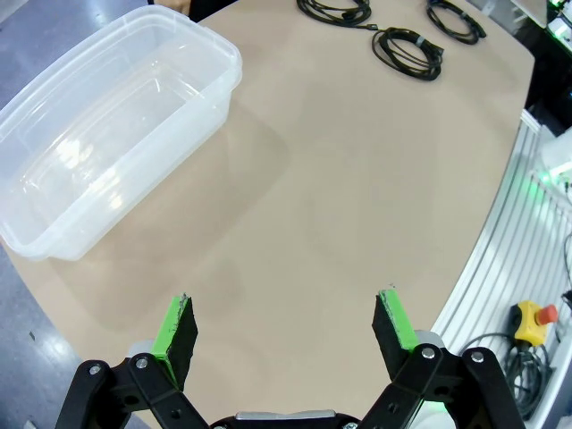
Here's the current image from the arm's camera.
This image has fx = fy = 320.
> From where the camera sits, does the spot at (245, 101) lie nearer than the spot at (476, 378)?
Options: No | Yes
No
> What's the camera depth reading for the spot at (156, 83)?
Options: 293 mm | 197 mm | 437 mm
437 mm
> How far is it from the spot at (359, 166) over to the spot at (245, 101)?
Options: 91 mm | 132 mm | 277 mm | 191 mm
191 mm
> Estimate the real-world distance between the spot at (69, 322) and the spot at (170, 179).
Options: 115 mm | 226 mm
226 mm
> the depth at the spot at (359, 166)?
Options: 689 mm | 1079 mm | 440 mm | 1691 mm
440 mm
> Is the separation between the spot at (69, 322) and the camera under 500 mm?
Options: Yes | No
Yes
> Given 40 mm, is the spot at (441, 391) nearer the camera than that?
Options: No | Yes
No
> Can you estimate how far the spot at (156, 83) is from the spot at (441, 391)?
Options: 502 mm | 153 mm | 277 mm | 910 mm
502 mm
